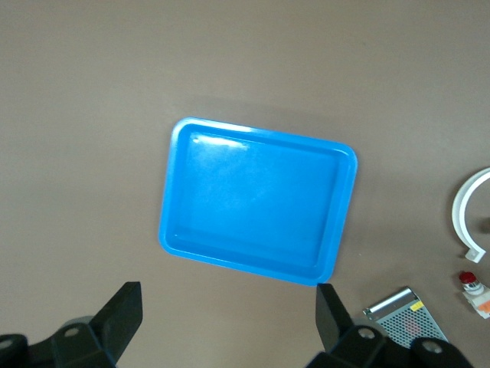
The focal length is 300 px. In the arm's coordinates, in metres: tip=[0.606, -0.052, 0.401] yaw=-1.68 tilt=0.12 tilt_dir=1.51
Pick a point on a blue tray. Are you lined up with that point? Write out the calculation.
Blue tray: at (256, 198)
Spot straight below the gripper: (267, 200)
Gap right in the picture ≈ -0.021 m
Gap up in the picture ≈ 0.002 m
Picture right, in the arm's axes = (cos(yaw), sin(yaw)) = (cos(-1.68), sin(-1.68)) = (-0.109, -0.994)
Picture up, in the arm's axes = (-sin(yaw), cos(yaw)) = (0.994, -0.109)
Move = gap right × picture right + gap up × picture up = -0.021 × (-0.109, -0.994) + 0.002 × (0.994, -0.109) = (0.004, 0.021) m
New position = tip + move = (0.606, -0.052) + (0.004, 0.021) = (0.610, -0.031) m
Length of the move = √(0.004² + 0.021²) = 0.021 m
Lined up (within 0.02 m)? 0.021 ≥ 0.02, so no
